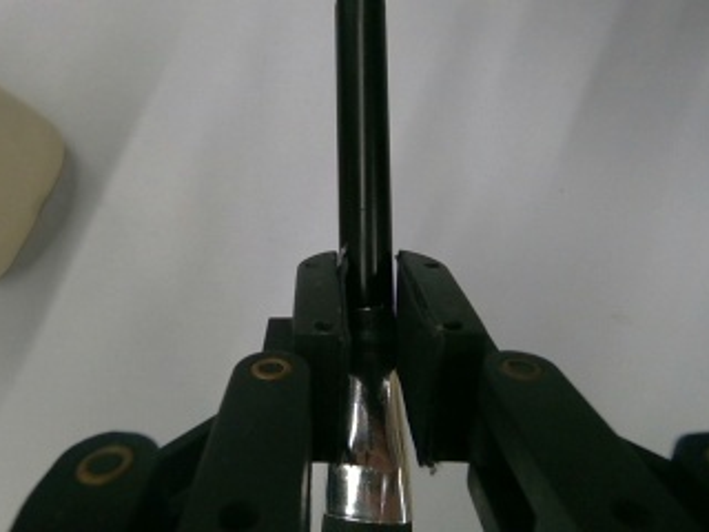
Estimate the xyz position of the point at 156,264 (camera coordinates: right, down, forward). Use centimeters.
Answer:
(-8.3, 0.0, 19.5)

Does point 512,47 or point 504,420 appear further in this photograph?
point 512,47

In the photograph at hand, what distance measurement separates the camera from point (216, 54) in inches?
7.95

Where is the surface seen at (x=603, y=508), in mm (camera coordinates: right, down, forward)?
(25, 24, 50)

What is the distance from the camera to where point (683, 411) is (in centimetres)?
18.4

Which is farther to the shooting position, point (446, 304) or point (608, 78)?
point (608, 78)

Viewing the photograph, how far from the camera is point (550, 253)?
0.624 feet

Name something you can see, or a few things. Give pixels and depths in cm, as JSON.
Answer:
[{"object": "collar", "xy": [371, 442], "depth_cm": 8.5}, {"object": "stick", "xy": [364, 156], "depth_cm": 8.9}]

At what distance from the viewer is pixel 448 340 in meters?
0.075

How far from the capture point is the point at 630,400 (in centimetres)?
18.5

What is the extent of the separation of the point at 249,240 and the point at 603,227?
138mm

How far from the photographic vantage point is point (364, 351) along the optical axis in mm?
90

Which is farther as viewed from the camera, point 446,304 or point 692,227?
point 692,227

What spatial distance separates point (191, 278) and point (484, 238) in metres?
0.119

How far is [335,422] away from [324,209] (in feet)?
0.418

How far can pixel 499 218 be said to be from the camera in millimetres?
192

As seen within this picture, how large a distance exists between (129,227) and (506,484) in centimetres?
18.0

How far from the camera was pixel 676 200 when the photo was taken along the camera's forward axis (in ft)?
0.624
